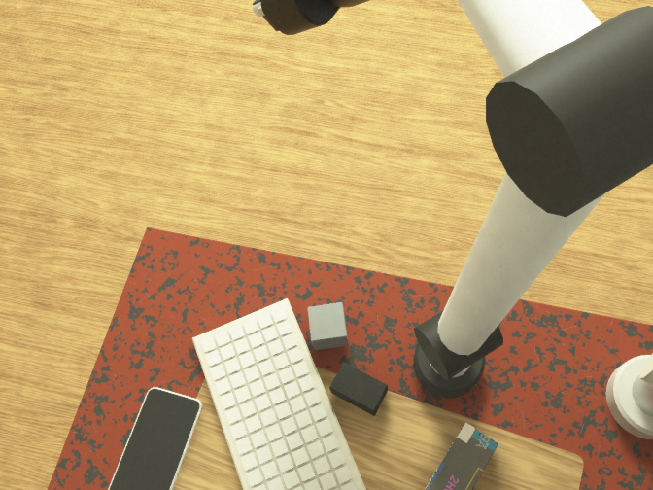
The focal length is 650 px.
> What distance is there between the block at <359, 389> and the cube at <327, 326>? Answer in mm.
84 mm
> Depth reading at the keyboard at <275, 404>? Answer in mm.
788 mm
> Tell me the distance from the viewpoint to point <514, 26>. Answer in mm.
303 mm
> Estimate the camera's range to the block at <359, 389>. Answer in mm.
765 mm
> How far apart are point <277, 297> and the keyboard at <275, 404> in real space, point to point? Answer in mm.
141 mm
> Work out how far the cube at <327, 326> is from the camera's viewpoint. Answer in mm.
791 mm
